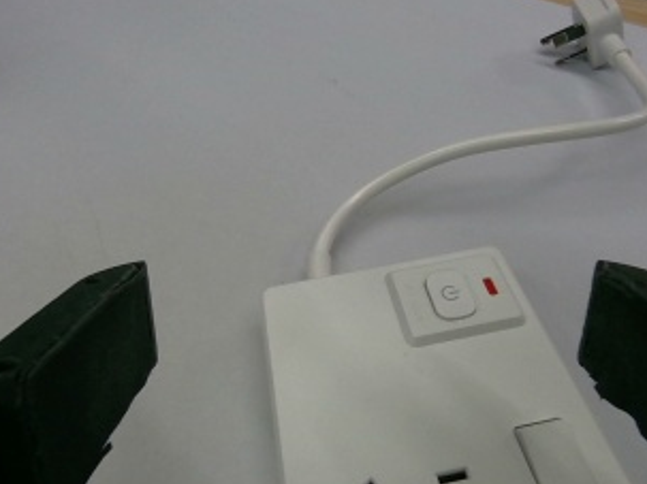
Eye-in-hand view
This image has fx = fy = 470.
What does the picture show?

A white power strip with a power button, a red indicator and a cord ending in a plug lies on a pale surface between two dark gripper fingers.

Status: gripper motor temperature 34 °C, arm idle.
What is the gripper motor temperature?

The gripper motor temperature is 34 °C.

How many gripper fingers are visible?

There are two gripper fingers visible.

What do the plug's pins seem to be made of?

Shiny metal.

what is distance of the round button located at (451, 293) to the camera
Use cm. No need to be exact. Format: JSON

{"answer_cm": 15}

